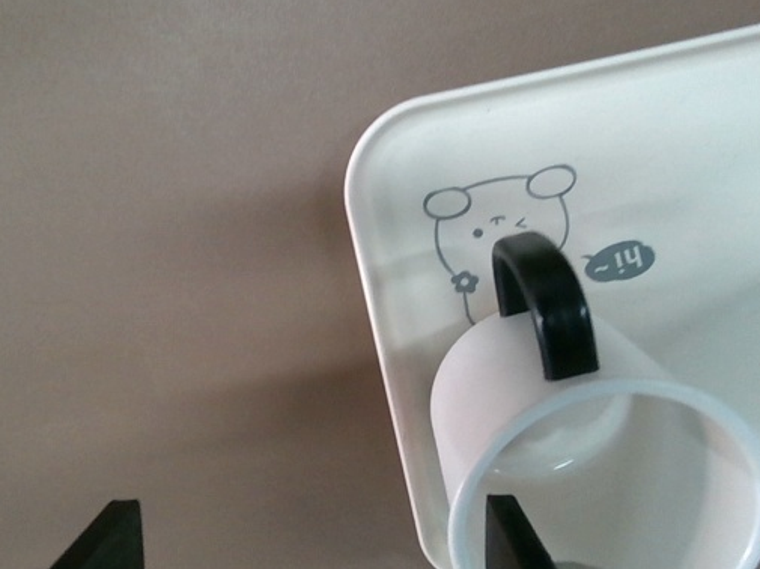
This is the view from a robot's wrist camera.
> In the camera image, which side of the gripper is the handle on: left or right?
right
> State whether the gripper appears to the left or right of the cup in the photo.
left
